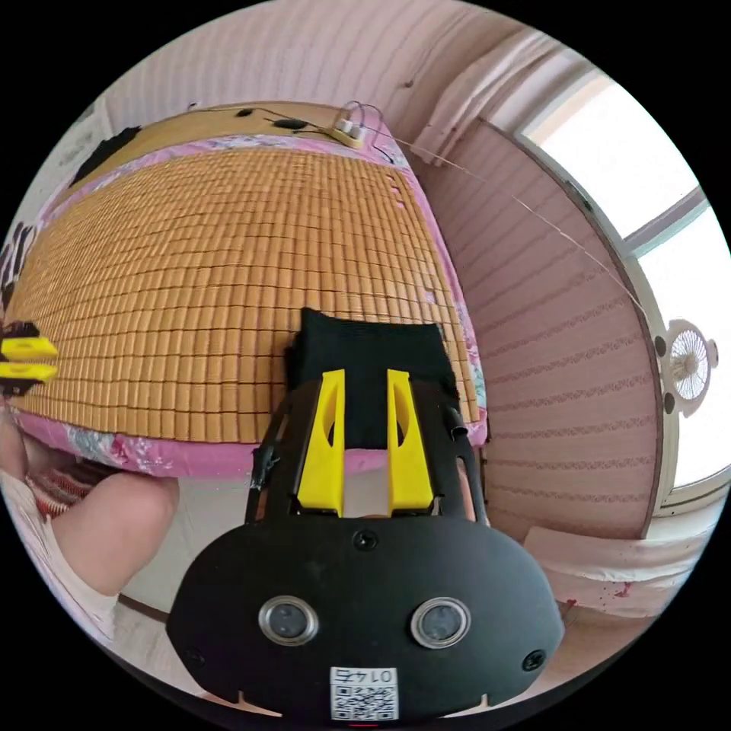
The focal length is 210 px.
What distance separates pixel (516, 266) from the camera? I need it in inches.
30.3
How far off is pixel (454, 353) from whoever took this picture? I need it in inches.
15.8
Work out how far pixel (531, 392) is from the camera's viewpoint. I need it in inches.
30.0
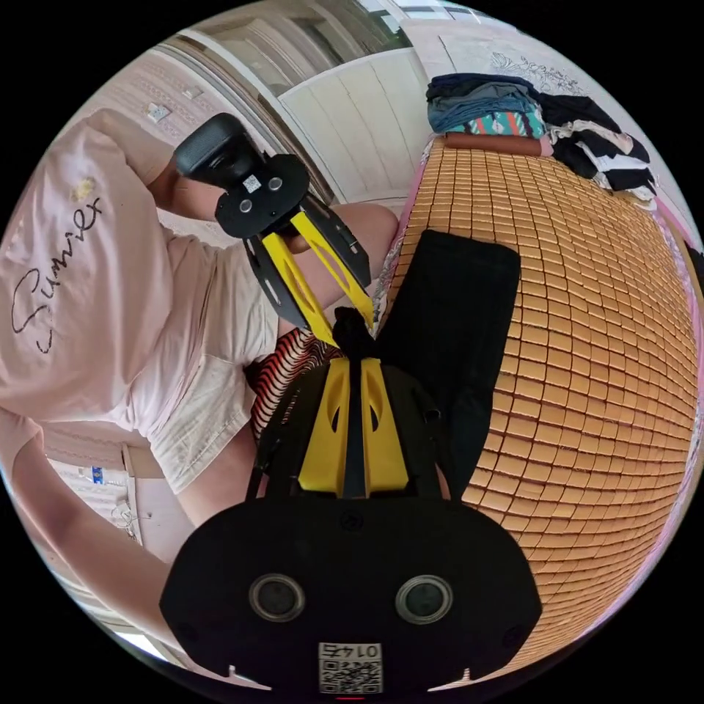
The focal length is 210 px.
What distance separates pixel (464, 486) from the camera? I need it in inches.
7.5
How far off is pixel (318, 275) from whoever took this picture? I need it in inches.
14.0
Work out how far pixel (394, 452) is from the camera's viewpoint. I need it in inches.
2.6
